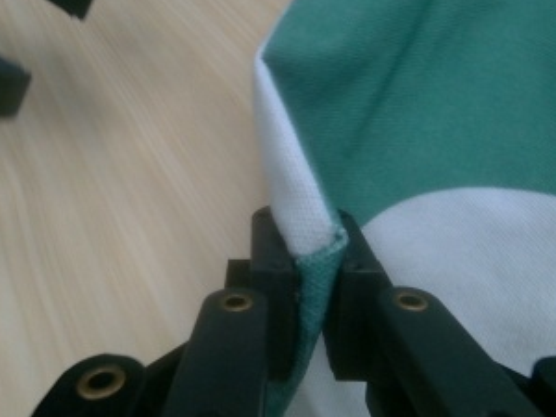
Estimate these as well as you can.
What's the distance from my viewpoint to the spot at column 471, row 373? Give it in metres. The photo places the spot at column 471, row 373 at a depth of 0.055 metres.
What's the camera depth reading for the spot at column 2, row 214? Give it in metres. Along the camera's viewing axis, the spot at column 2, row 214 is 0.163 metres out.
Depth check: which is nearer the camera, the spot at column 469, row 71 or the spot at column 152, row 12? Between the spot at column 152, row 12 and the spot at column 469, row 71, the nearer to the camera turns out to be the spot at column 469, row 71.
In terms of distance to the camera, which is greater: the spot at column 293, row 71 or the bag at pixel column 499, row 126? Between the spot at column 293, row 71 and the bag at pixel column 499, row 126, the one lying at greater depth is the bag at pixel column 499, row 126.
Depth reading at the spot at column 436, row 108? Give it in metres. The spot at column 436, row 108 has a depth from the camera of 0.192 metres.
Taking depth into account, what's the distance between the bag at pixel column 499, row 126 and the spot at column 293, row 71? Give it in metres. The bag at pixel column 499, row 126 and the spot at column 293, row 71 are 0.107 metres apart.
